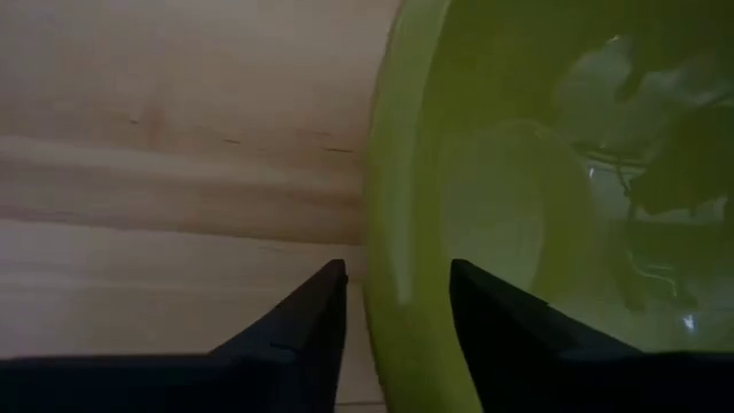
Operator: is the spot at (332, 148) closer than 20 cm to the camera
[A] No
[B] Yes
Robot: [B] Yes
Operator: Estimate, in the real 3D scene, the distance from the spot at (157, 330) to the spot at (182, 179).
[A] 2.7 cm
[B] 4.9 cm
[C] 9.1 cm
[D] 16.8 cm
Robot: [B] 4.9 cm
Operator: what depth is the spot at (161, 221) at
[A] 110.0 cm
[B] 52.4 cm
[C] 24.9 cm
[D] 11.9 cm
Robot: [D] 11.9 cm
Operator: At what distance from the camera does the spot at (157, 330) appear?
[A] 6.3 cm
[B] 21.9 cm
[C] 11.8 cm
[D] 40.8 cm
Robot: [C] 11.8 cm
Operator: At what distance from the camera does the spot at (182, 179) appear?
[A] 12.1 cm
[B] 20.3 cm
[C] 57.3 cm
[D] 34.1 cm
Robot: [A] 12.1 cm
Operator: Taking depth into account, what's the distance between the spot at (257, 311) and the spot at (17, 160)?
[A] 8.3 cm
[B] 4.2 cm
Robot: [A] 8.3 cm
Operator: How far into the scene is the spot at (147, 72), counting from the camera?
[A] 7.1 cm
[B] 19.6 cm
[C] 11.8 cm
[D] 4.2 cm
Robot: [C] 11.8 cm
